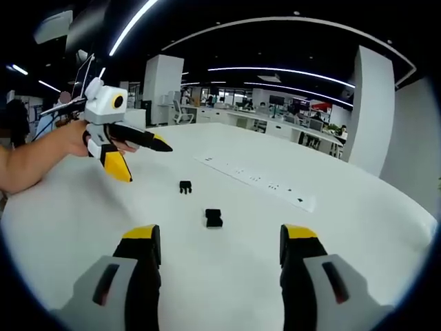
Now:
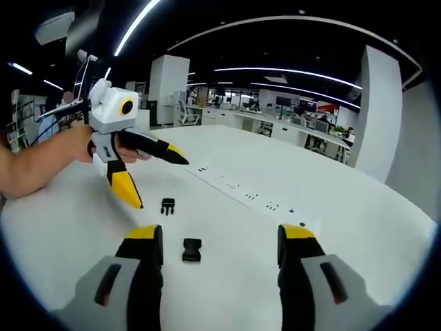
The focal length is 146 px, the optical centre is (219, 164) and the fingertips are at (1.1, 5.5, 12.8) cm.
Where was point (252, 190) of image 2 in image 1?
[255, 174]
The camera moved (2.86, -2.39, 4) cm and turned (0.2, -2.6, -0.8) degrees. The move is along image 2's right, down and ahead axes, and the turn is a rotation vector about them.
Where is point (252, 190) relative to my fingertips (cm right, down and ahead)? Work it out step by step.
Match in image 1: (255, 174)
Lens distortion: small
Without the rotation = (255, 174) rotated by (-0.2, 2.6, 0.8) degrees = (262, 175)
Disparity in y = 175 − 190 = -15 px
Pixels from centre = 175 − 164 = 11 px
Depth = (focal length × move down − pixels from centre × move ahead) ÷ disparity = (146 × (-2.39) − 11 × 4) ÷ (-15) = (-348.94 − 44) ÷ (-15) = -392.94 ÷ (-15) = 26.2 cm
Right of the camera ≈ 6.0 cm
Down from the camera ≈ 4.9 cm
Offset = (right, down, depth) − fingertips = (6.0, 4.9, 26.2) − (1.1, 5.5, 12.8) = (4.9, -0.6, 13.4) cm
Between the fingers? no
